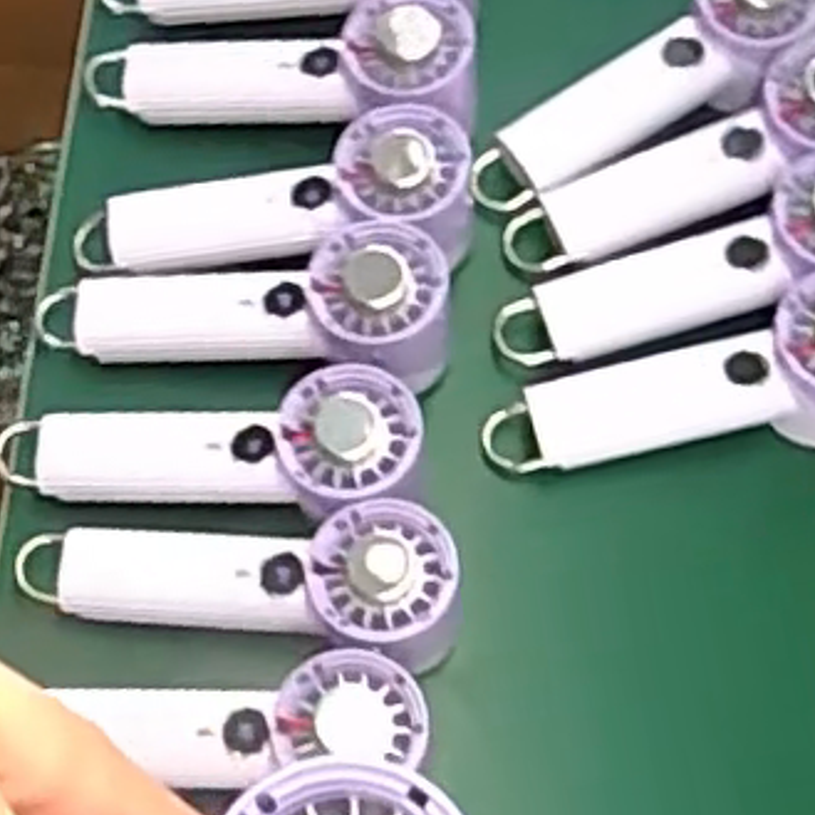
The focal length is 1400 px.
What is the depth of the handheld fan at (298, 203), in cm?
69.1
